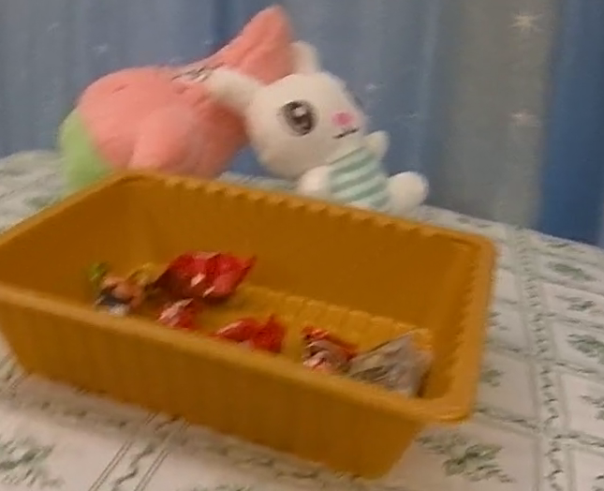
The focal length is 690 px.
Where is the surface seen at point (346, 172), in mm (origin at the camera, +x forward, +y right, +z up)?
(584, 38, 61)

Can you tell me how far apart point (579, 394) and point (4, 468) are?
13.29 inches

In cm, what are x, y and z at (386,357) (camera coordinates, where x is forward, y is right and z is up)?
(36.1, 4.4, -5.7)

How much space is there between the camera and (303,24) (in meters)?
0.867

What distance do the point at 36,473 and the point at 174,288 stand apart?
166mm

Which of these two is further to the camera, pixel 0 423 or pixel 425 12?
pixel 425 12

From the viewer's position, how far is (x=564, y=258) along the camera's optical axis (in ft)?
2.203

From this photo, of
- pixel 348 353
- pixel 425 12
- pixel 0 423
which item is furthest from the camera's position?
pixel 425 12

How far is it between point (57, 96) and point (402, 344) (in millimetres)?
886

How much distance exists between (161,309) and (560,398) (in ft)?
0.830

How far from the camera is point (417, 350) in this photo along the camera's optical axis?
0.370 metres

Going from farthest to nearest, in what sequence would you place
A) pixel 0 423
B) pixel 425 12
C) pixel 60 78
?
pixel 60 78 → pixel 425 12 → pixel 0 423

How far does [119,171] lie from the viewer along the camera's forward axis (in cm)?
50.0

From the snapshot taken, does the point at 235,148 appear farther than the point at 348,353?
Yes

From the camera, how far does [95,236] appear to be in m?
0.451

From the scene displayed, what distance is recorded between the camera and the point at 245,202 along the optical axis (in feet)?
1.562

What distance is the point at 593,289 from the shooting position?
1.972ft

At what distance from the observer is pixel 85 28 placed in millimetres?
1008

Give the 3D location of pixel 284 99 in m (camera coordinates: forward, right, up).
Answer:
(0.570, -0.011, 0.120)

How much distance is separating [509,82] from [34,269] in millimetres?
535

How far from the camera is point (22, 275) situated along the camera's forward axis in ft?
1.248

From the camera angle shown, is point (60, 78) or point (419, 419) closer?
point (419, 419)

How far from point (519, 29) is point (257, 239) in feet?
1.347
